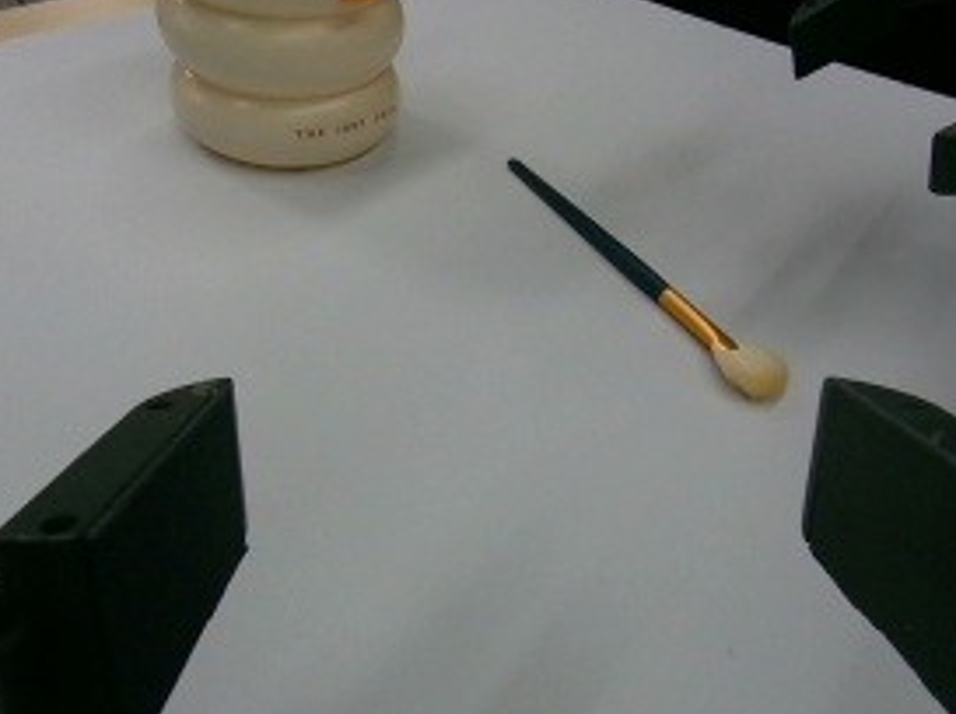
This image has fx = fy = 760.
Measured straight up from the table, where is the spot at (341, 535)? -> 0 inches
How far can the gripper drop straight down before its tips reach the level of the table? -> 4 inches
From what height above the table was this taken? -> 7 inches
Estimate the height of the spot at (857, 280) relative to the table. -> 0 inches
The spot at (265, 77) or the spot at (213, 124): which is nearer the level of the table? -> the spot at (213, 124)
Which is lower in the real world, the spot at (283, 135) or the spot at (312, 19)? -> the spot at (283, 135)
